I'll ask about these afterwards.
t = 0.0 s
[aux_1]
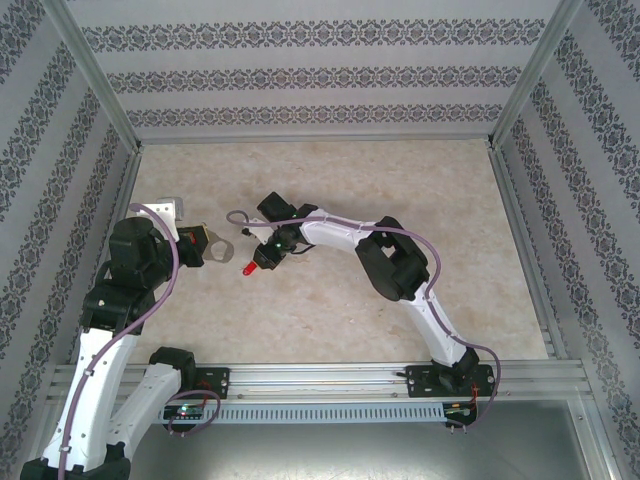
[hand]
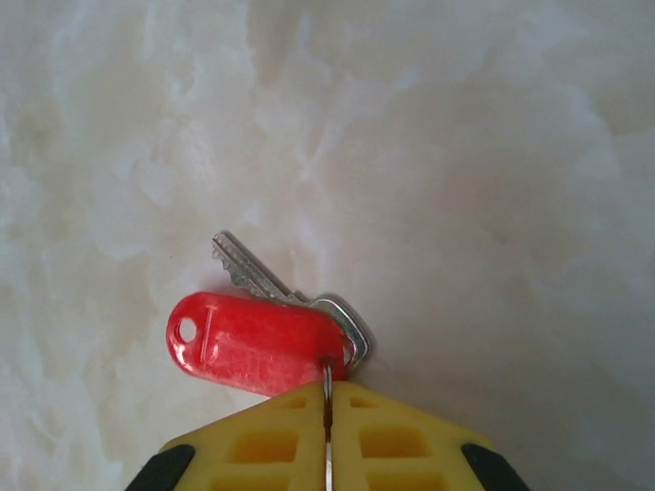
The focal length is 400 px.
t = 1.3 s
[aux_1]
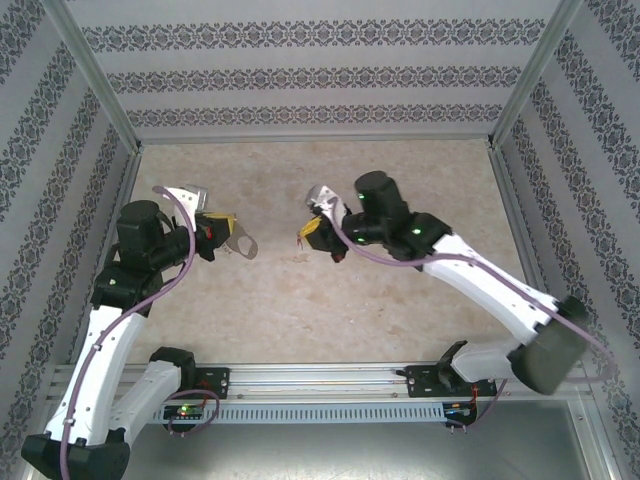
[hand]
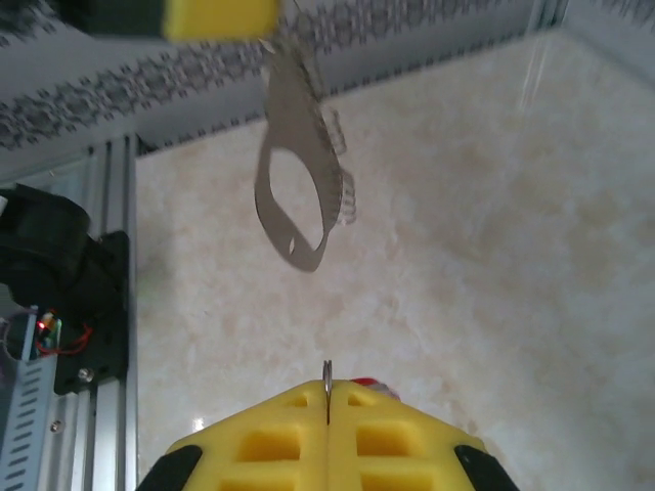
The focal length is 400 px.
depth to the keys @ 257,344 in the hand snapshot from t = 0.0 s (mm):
99
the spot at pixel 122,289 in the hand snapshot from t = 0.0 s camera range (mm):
126
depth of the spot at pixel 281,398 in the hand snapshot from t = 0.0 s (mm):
81
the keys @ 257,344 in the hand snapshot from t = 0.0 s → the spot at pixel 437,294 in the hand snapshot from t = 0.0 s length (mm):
45
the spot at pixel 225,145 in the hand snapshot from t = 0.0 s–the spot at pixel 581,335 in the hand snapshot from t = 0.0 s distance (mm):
98
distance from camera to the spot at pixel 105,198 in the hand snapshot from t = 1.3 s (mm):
564
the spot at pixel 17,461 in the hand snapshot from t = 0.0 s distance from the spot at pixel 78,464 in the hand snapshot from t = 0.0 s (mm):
31
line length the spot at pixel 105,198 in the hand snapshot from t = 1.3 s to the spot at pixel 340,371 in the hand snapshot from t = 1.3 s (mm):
420
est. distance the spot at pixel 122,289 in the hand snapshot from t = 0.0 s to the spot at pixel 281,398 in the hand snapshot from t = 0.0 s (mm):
74
